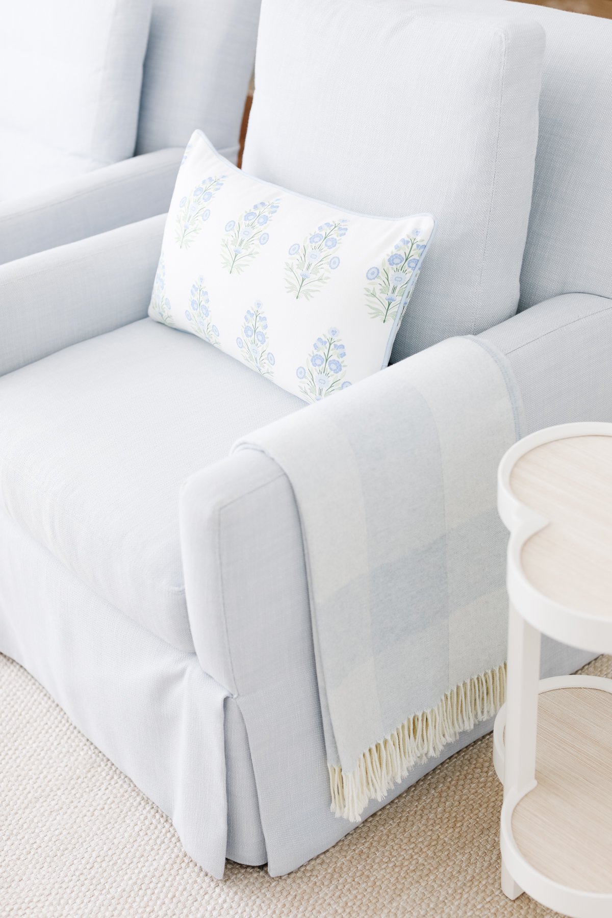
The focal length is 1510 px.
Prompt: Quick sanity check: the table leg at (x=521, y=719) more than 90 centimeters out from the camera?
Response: Yes

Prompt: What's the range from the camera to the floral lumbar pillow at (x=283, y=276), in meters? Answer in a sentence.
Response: Seen from the camera, the floral lumbar pillow at (x=283, y=276) lies at a depth of 2.377 meters.

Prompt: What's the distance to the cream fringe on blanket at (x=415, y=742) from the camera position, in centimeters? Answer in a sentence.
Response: The cream fringe on blanket at (x=415, y=742) has a depth from the camera of 226.6 centimeters.

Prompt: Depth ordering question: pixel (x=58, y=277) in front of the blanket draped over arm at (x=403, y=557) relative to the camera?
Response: No

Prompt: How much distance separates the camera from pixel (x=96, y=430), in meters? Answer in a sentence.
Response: The z-distance from the camera to pixel (x=96, y=430) is 2.404 meters.

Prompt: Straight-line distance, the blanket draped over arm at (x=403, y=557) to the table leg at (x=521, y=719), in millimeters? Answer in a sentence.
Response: Taking depth into account, the blanket draped over arm at (x=403, y=557) and the table leg at (x=521, y=719) are 285 millimeters apart.

